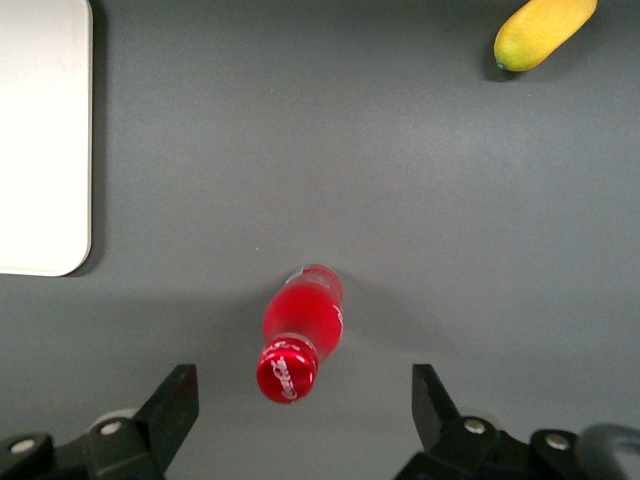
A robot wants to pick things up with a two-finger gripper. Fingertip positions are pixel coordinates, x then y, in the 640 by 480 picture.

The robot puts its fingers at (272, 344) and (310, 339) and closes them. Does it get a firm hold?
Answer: No

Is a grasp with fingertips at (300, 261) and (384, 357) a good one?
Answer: No

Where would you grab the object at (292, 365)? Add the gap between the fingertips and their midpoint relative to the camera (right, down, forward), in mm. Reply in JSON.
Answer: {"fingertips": [[248, 329], [341, 351]], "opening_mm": 49, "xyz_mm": [-15, 52, 199]}

